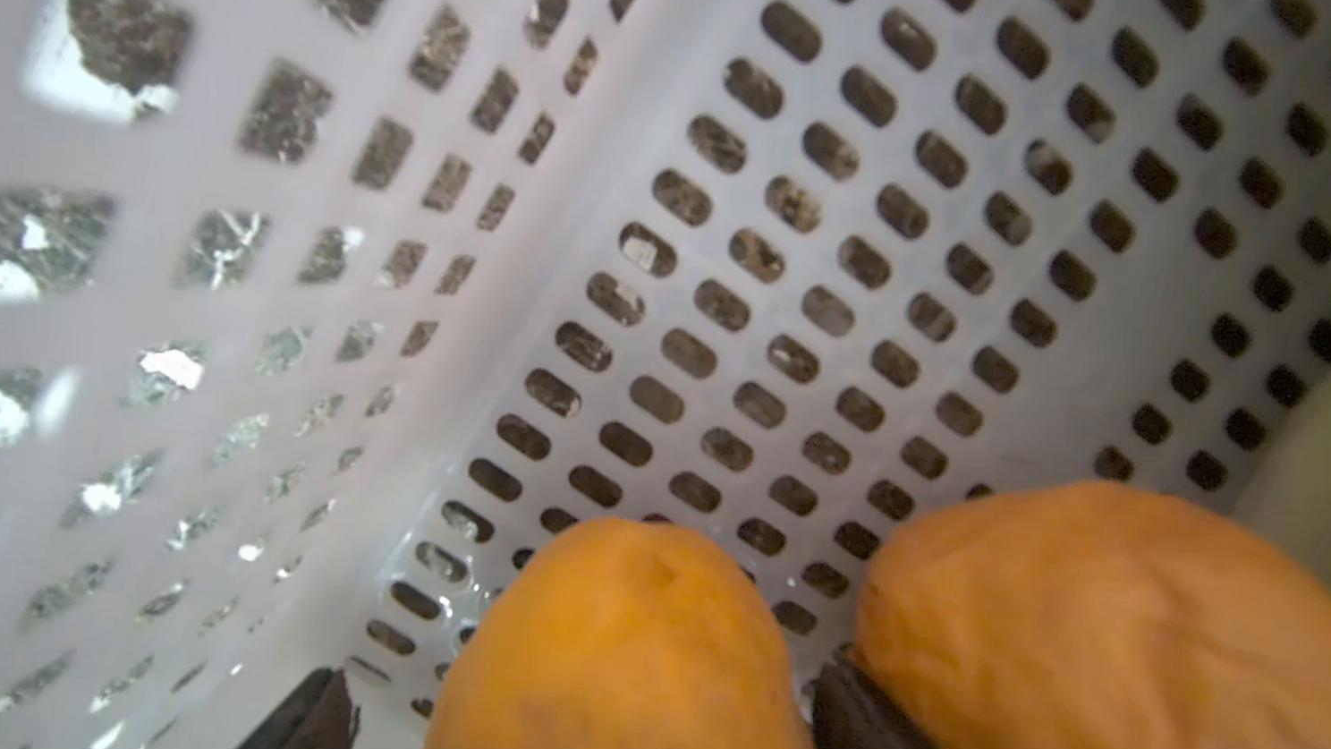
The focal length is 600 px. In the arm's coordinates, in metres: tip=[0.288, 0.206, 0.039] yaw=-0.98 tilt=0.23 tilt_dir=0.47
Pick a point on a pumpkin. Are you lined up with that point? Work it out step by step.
Pumpkin: pixel (1153, 687)
Spot straight below the gripper: (568, 589)
Gap right in the image ≈ 0.061 m
Gap up in the image ≈ 0.024 m (measured in the arm's xy plane; from this camera angle, the point appears below the landing spot)
Image right, in the arm's axes = (cos(yaw), sin(yaw)) = (cos(-0.98), sin(-0.98)) = (0.557, -0.830)
Image up, in the arm's axes = (-sin(yaw), cos(yaw)) = (0.830, 0.557)
Move = gap right * image right + gap up * image up = 0.061 * (0.557, -0.830) + 0.024 * (0.830, 0.557) = (0.054, -0.037) m
Target = tip + move = (0.288, 0.206) + (0.054, -0.037) = (0.342, 0.169) m
Distance to move = sqrt(0.054^2 + (-0.037)^2) = 0.065 m
Lined up (within 0.02 m)? 0.065 >= 0.02, so no
